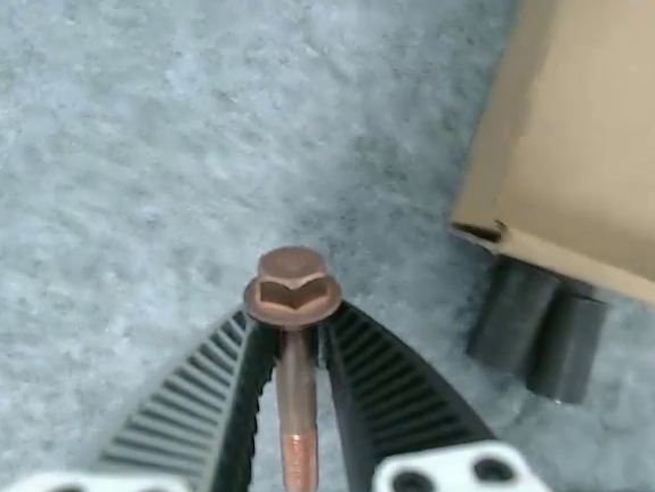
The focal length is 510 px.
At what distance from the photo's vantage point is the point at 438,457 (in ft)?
0.26

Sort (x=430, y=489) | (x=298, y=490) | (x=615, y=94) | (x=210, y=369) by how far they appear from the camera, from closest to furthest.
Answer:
(x=430, y=489)
(x=210, y=369)
(x=298, y=490)
(x=615, y=94)

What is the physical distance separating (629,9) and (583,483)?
16.8 centimetres

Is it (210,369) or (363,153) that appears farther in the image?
(363,153)

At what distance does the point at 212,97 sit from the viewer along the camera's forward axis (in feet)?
0.54

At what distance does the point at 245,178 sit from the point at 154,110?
0.04 metres

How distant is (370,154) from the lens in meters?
0.17

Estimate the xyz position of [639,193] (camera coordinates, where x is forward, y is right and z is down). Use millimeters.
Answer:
(180, 109, -18)

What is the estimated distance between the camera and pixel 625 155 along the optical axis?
18.0 centimetres

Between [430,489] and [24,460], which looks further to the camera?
[24,460]

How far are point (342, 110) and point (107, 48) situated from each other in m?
0.08

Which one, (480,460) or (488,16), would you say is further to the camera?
(488,16)

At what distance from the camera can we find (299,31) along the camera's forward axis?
0.17 meters

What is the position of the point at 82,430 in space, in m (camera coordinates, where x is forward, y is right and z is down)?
(0.166, -0.078, 0.059)

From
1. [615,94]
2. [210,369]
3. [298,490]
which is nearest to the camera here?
[210,369]

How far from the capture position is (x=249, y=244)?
169mm

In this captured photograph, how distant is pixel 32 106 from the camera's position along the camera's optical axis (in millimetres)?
162

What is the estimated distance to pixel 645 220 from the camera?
17.9cm

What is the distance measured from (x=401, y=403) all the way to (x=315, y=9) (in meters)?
0.13

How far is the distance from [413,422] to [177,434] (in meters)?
0.04

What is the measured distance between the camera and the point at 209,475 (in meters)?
0.08

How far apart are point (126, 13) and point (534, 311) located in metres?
0.16

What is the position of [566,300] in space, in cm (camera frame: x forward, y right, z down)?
(16.8, 7.9, 1.8)
